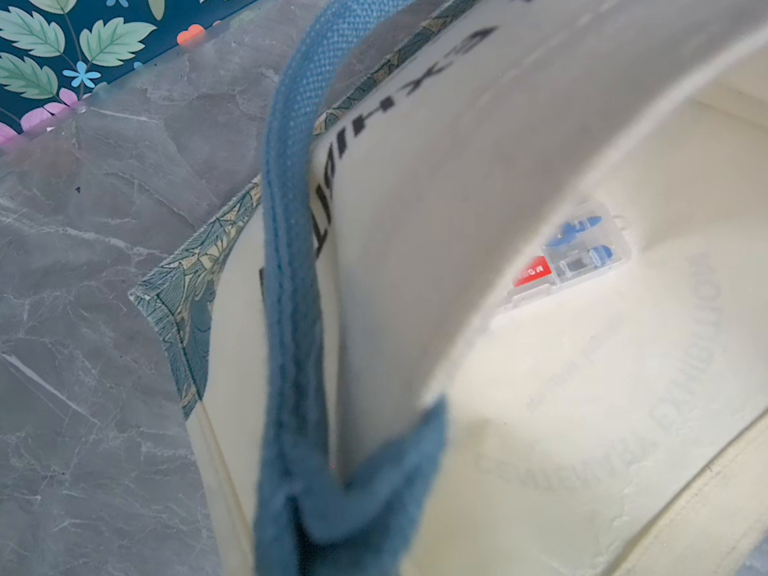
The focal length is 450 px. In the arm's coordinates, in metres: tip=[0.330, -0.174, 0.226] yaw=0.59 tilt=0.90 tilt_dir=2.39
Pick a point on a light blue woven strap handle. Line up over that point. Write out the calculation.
Light blue woven strap handle: pixel (331, 532)
Going straight down, the gripper lands at: (438, 463)
Offset right in the image ≈ 0.003 m
Offset up in the image ≈ -0.004 m
Image right, in the arm's axes = (cos(yaw), sin(yaw)) = (cos(0.59), sin(0.59)) = (0.831, 0.556)
Image up, in the arm's axes = (-sin(yaw), cos(yaw)) = (-0.556, 0.831)
Move = offset right × image right + offset up × image up = 0.003 × (0.831, 0.556) + (-0.004) × (-0.556, 0.831) = (0.005, -0.002) m
Target = tip + move = (0.330, -0.174) + (0.005, -0.002) = (0.335, -0.176) m
Distance to move = √(0.005² + (-0.002)²) = 0.005 m
Lined up before moving (within 0.02 m)? 0.005 < 0.02, so yes
